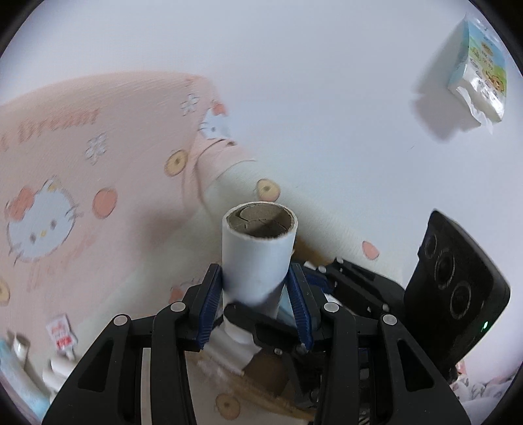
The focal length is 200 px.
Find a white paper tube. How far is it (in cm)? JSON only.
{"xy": [257, 263], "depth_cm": 10.0}
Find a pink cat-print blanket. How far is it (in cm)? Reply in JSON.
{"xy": [102, 171], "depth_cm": 30.4}
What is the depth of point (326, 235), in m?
0.415
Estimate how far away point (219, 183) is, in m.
0.487
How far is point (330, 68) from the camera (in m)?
0.375
